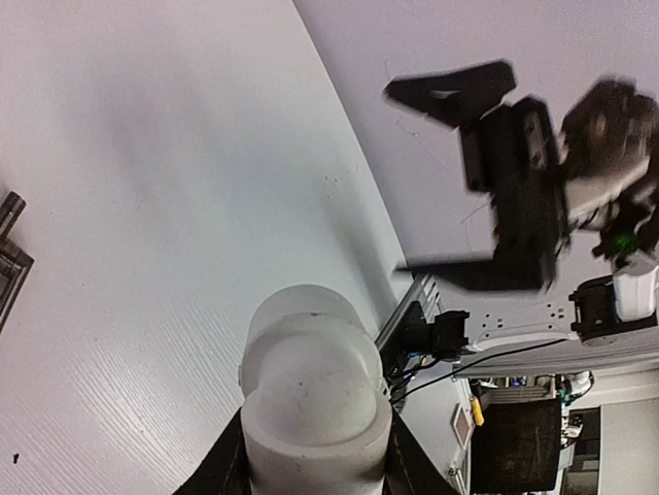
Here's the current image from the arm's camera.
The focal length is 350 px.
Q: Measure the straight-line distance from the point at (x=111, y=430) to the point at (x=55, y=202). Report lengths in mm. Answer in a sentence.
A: The distance from the point at (x=111, y=430) to the point at (x=55, y=202) is 224 millimetres.
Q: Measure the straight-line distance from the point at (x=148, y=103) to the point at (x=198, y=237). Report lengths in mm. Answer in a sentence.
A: The distance from the point at (x=148, y=103) to the point at (x=198, y=237) is 173 millimetres.
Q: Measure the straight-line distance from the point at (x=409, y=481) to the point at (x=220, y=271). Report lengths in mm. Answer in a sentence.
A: The distance from the point at (x=409, y=481) to the point at (x=220, y=271) is 372 millimetres.
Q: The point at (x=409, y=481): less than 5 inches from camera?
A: Yep
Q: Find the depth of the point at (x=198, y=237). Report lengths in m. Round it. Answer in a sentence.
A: The distance between the lens and the point at (x=198, y=237) is 0.39 metres.
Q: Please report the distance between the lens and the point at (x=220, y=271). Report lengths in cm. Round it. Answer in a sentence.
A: Along the camera's viewing axis, the point at (x=220, y=271) is 40 centimetres out.
